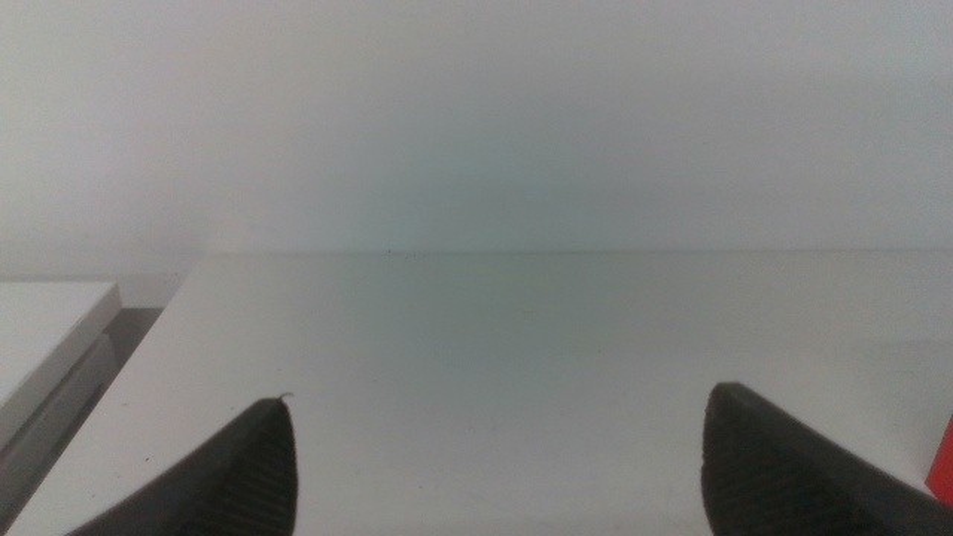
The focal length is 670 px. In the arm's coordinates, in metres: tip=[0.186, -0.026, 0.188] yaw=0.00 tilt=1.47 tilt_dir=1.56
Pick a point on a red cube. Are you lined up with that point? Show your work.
Red cube: at (946, 462)
Where the gripper would land, going straight down: below the picture
Gap right in the picture ~ 0.255 m
Gap up in the picture ~ 0.178 m
Picture right, in the arm's axes = (cos(yaw), sin(yaw)) = (cos(0.00), sin(0.00)) = (1.000, 0.000)
Picture up, in the arm's axes = (-sin(yaw), cos(yaw)) = (0.000, 1.000)
Move = gap right * picture right + gap up * picture up = 0.255 * (1.000, 0.000) + 0.178 * (0.000, 1.000) = (0.255, 0.178) m
Goal = tip + move = (0.186, -0.026) + (0.255, 0.178) = (0.441, 0.152) m
Distance to move = sqrt(0.255**2 + 0.178**2) = 0.311 m
Lined up (within 0.02 m)? 0.311 >= 0.02, so no
